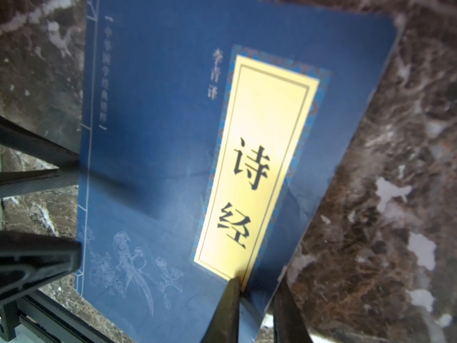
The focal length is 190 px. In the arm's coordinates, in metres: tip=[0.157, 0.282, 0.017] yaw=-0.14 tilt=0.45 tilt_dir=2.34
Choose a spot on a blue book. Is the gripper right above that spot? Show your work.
Blue book: at (228, 89)
Where the gripper would land: (252, 288)
Gap right in the image ≈ -0.008 m
Gap up in the image ≈ 0.086 m
Image right, in the arm's axes = (cos(yaw), sin(yaw)) = (cos(-0.14), sin(-0.14)) = (0.990, -0.140)
Image up, in the arm's axes = (-sin(yaw), cos(yaw)) = (0.140, 0.990)
Move = gap right * image right + gap up * image up = -0.008 * (0.990, -0.140) + 0.086 * (0.140, 0.990) = (0.004, 0.086) m
Target = tip + move = (0.157, 0.282) + (0.004, 0.086) = (0.161, 0.368) m
Distance to move = sqrt(0.004^2 + 0.086^2) = 0.086 m
Lined up (within 0.02 m)? 0.086 >= 0.02, so no
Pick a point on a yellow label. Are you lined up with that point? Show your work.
Yellow label: at (272, 93)
Where the gripper would land: (252, 288)
Gap right in the image ≈ 0.009 m
Gap up in the image ≈ 0.083 m
Image right, in the arm's axes = (cos(yaw), sin(yaw)) = (cos(-0.14), sin(-0.14)) = (0.990, -0.140)
Image up, in the arm's axes = (-sin(yaw), cos(yaw)) = (0.140, 0.990)
Move = gap right * image right + gap up * image up = 0.009 * (0.990, -0.140) + 0.083 * (0.140, 0.990) = (0.021, 0.081) m
Target = tip + move = (0.157, 0.282) + (0.021, 0.081) = (0.178, 0.363) m
Distance to move = sqrt(0.021^2 + 0.081^2) = 0.084 m
Lined up (within 0.02 m)? 0.084 >= 0.02, so no
